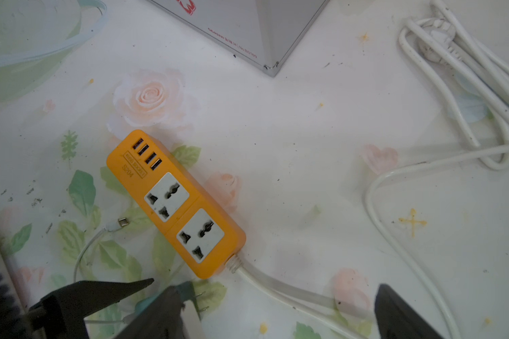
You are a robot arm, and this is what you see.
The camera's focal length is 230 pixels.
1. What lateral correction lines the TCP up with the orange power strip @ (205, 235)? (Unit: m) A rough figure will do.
left 0.07
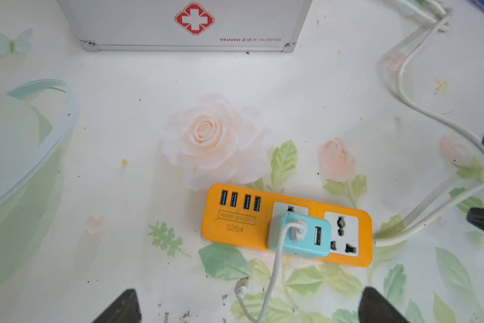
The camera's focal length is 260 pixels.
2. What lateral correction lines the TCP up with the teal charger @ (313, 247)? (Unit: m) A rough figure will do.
right 0.05
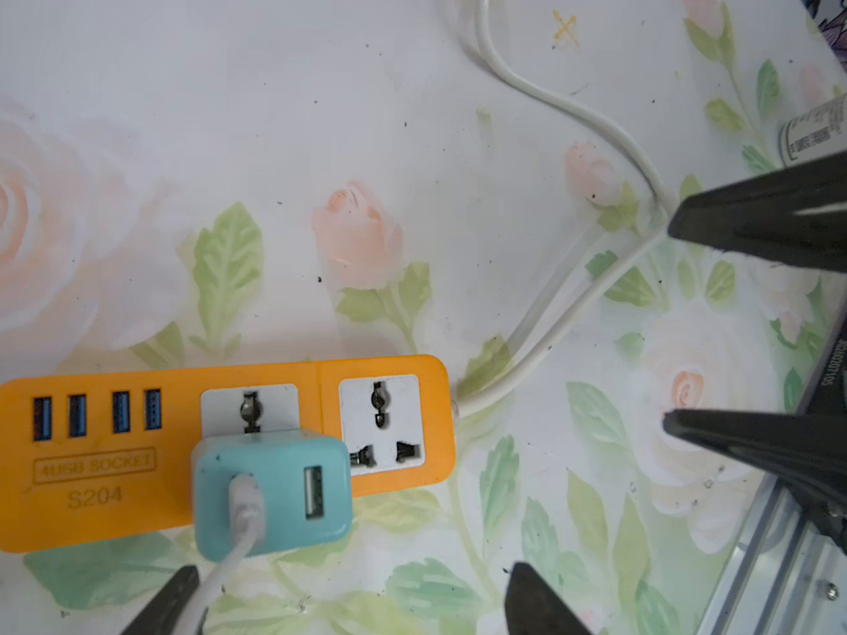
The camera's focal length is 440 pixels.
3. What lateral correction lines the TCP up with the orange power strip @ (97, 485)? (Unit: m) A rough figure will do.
left 0.08
